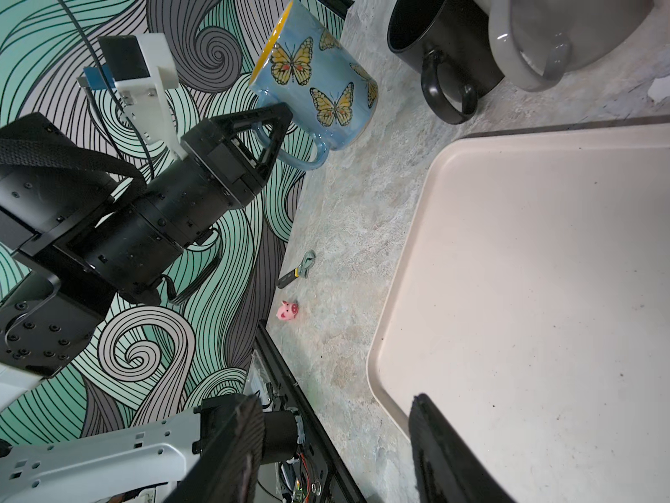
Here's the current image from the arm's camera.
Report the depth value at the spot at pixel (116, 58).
20.4 cm
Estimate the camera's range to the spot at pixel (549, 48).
20.0 cm
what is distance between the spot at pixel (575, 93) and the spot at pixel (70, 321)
41.6 cm
